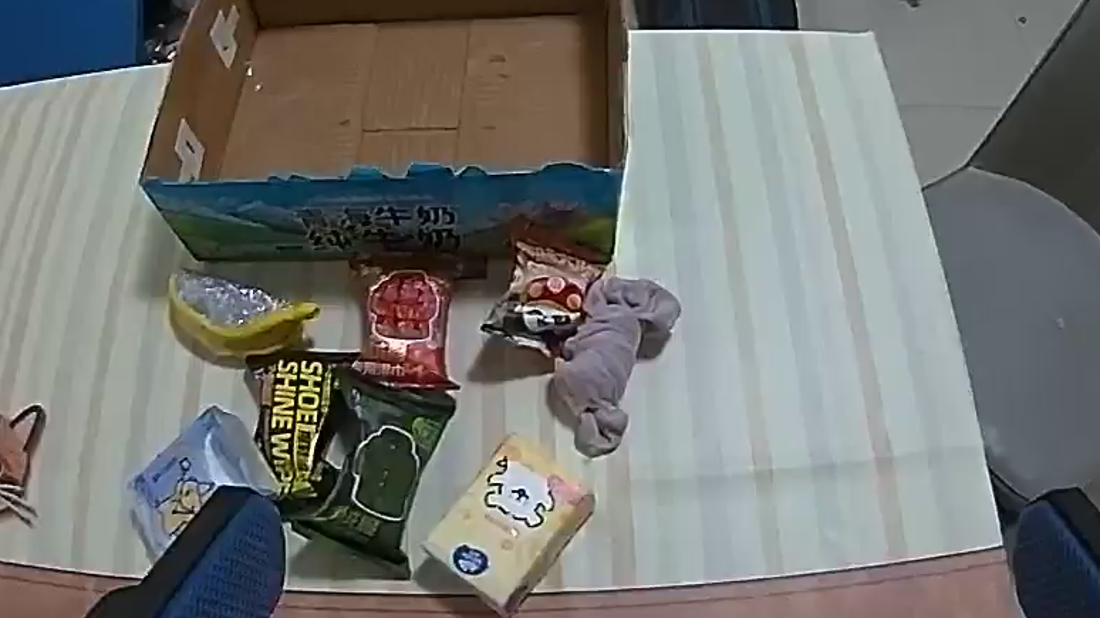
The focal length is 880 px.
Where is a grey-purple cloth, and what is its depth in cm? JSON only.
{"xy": [614, 354], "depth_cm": 56.3}
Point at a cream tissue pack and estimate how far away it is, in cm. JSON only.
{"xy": [509, 523], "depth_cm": 49.5}
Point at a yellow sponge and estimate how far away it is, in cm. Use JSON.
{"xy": [236, 318], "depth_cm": 55.8}
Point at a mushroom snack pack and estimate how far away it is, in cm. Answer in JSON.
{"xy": [545, 301], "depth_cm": 58.2}
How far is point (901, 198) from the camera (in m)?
0.685
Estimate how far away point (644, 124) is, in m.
0.706
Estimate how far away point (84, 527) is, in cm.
49.9
